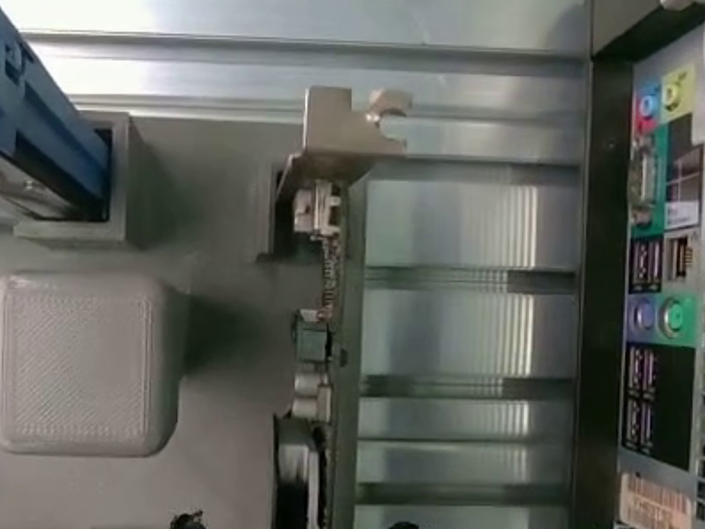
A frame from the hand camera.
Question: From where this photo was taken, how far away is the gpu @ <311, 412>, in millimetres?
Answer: ~176 millimetres

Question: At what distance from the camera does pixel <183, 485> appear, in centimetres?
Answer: ~23.8 centimetres

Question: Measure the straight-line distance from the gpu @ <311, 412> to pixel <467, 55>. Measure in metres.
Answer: ~0.156 metres

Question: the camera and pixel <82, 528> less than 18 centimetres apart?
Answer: no

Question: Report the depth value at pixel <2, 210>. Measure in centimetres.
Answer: ~18.5 centimetres

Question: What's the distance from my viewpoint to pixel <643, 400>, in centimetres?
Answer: ~24.0 centimetres

